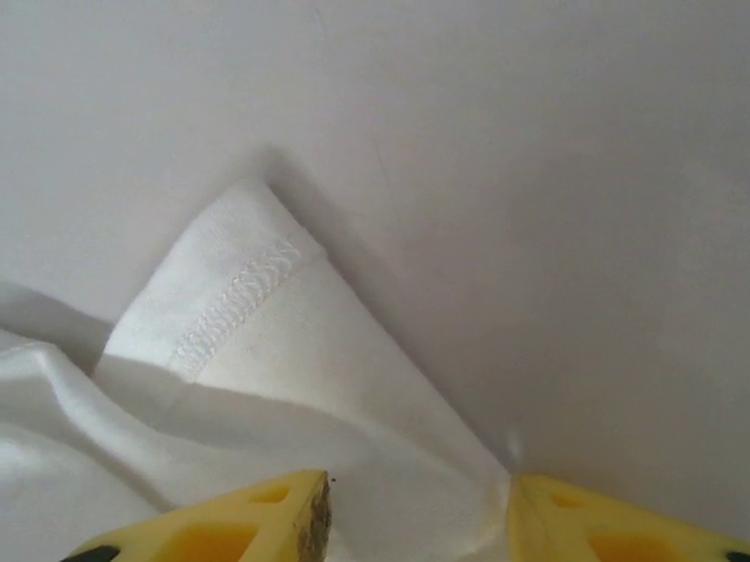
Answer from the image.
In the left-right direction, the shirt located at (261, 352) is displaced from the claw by 3.2 centimeters left.
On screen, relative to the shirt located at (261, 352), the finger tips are lower.
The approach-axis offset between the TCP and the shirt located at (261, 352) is 1.8 centimeters.
